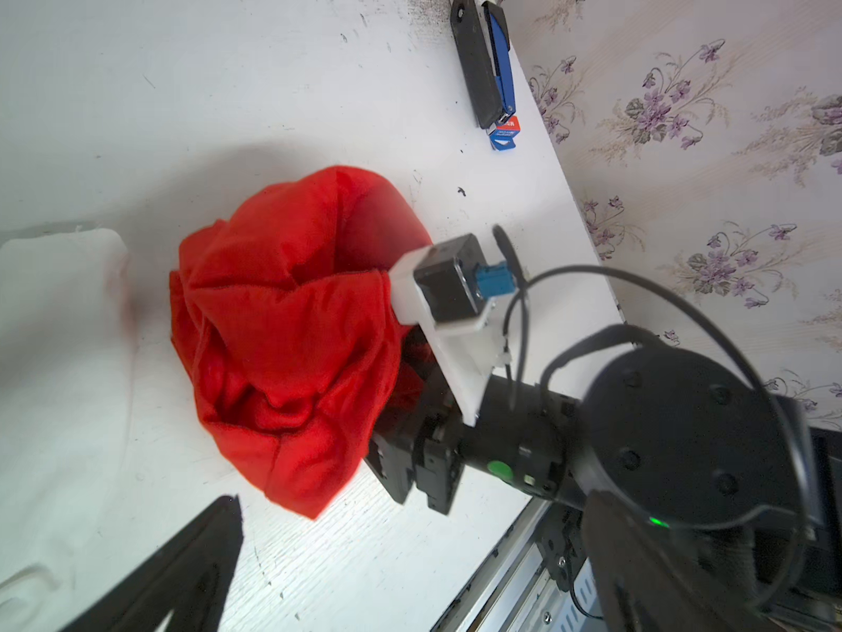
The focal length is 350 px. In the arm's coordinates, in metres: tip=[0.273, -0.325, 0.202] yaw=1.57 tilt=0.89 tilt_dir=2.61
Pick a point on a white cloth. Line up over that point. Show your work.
White cloth: at (24, 332)
Spot straight below the gripper: (307, 471)
Gap right in the image ≈ -0.134 m
Gap up in the image ≈ 0.066 m
Image right, in the arm's axes = (cos(yaw), sin(yaw)) = (cos(1.57), sin(1.57)) = (0.001, 1.000)
Image up, in the arm's axes = (-sin(yaw), cos(yaw)) = (-1.000, 0.001)
Move = gap right · image right + gap up · image up = -0.134 · (0.001, 1.000) + 0.066 · (-1.000, 0.001) = (-0.066, -0.134) m
Goal = tip + move = (0.273, -0.325) + (-0.066, -0.134) = (0.207, -0.459) m
Distance to move = √((-0.066)² + (-0.134)²) = 0.149 m
Lined up before the move (within 0.02 m)? 0.149 ≥ 0.02, so no
